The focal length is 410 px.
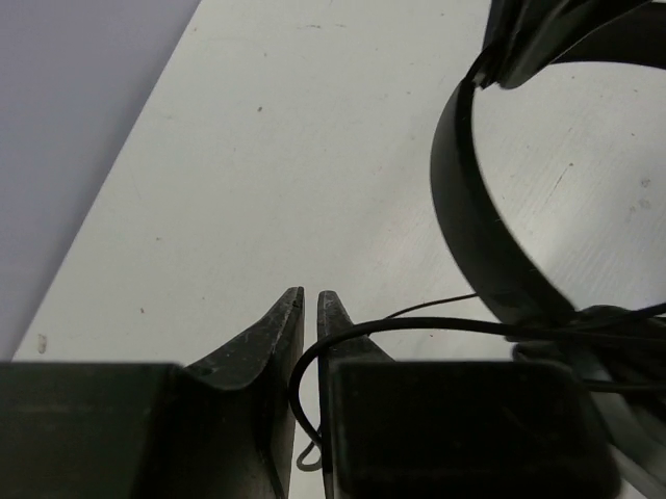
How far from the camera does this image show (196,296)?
46.6 cm

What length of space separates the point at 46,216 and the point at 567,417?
687mm

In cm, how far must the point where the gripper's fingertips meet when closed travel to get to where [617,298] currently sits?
24.1

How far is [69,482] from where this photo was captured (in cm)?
3.0

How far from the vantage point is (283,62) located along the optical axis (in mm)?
474

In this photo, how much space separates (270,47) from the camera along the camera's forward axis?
491mm

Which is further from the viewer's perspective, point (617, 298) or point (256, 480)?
point (617, 298)

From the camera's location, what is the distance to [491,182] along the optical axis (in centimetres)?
33.2

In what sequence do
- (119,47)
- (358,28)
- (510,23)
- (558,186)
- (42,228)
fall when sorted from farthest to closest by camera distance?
(42,228) > (119,47) > (358,28) > (558,186) > (510,23)

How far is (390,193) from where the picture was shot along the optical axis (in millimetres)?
375

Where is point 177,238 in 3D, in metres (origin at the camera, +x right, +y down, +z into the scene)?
(-0.182, -0.018, 0.502)

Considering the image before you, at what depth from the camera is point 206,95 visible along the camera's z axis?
53.0 centimetres

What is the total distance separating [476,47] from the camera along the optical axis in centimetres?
36.3

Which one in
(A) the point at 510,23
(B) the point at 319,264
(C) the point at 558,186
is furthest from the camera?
(B) the point at 319,264

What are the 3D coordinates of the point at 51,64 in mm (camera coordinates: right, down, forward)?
(-336, -232, 496)

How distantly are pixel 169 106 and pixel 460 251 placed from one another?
0.548 meters

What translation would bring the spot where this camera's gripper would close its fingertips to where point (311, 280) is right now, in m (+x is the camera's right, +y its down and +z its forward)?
(-0.008, 0.009, 0.247)

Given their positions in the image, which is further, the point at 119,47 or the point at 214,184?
the point at 119,47

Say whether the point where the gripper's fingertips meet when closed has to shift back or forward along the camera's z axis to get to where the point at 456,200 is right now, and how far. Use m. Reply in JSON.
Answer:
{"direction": "back", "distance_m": 0.028}

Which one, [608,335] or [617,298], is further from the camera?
[617,298]

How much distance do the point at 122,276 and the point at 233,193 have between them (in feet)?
0.665

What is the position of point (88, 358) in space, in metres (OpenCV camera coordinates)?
(-0.314, 0.139, 0.539)

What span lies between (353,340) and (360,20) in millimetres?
431

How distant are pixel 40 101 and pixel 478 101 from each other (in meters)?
0.517

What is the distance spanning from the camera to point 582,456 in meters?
0.030

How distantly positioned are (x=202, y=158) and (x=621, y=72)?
428 millimetres

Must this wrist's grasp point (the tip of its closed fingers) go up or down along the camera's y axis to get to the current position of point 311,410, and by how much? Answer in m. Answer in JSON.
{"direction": "down", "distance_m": 0.125}
